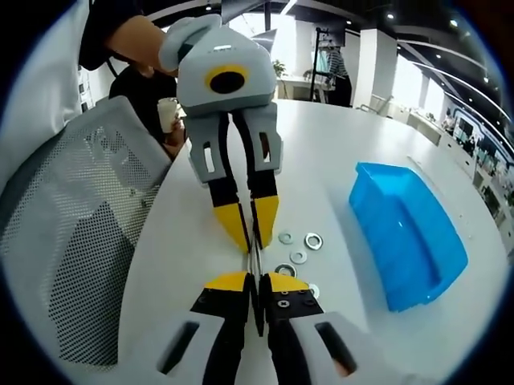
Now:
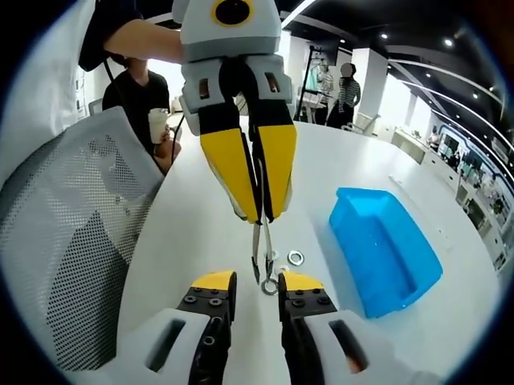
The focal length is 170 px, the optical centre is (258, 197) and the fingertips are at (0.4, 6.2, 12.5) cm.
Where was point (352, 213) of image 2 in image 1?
[374, 191]
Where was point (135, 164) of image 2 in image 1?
[141, 152]
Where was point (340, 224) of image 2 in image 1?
[361, 203]
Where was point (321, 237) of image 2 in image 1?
[341, 217]
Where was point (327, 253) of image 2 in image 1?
[348, 236]
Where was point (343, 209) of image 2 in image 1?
[364, 186]
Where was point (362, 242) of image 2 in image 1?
[386, 222]
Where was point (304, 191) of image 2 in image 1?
[321, 170]
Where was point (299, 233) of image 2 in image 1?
[317, 214]
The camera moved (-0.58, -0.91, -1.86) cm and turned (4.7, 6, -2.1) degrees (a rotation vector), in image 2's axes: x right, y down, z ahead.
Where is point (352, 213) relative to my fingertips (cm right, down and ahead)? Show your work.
Same point in image 1: (374, 191)
Lens distortion: too large to triangulate
Depth ≈ 17.2 cm
Right of the camera ≈ 10.8 cm
Down from the camera ≈ 1.9 cm
From the fingertips = (right, down, depth) − fingertips = (10.8, 1.9, 17.2) − (0.4, 6.2, 12.5) = (10.4, -4.3, 4.7) cm
If I closed now, would that point be between the fingertips? no
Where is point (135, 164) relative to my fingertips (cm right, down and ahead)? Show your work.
Same point in image 1: (141, 152)
Lens distortion: too large to triangulate
Depth ≈ 21.4 cm
Right of the camera ≈ -19.5 cm
Down from the camera ≈ -5.2 cm
From the fingertips = (right, down, depth) − fingertips = (-19.5, -5.2, 21.4) − (0.4, 6.2, 12.5) = (-19.9, -11.4, 8.9) cm
If I closed now, would that point be between the fingertips? no
